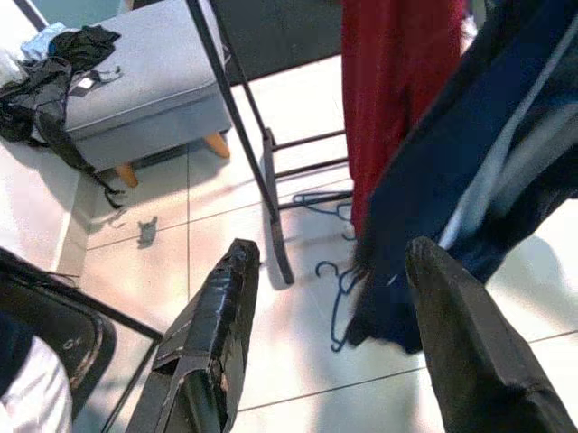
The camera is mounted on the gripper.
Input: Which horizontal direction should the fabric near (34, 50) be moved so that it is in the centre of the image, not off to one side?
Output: right
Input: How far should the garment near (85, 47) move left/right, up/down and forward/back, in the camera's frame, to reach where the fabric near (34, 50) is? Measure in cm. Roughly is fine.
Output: left: 15 / down: 0 / forward: 2
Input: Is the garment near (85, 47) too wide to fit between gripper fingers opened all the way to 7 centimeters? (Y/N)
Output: Y
